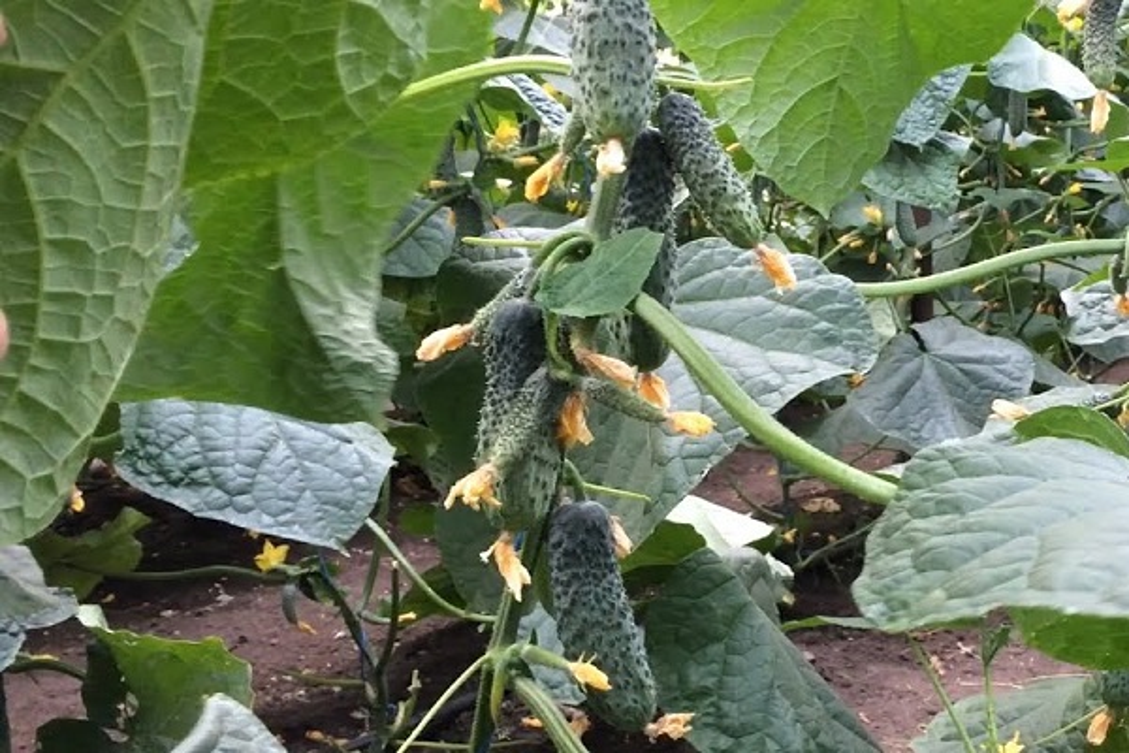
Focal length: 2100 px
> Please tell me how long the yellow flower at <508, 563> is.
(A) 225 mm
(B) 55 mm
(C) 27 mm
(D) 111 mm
C
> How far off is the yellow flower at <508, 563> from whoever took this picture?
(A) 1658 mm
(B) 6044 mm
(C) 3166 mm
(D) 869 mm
D
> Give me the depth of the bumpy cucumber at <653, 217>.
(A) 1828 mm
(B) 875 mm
B
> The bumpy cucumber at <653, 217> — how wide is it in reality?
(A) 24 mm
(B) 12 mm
A
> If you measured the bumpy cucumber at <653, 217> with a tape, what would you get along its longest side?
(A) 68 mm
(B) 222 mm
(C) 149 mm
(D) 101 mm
D
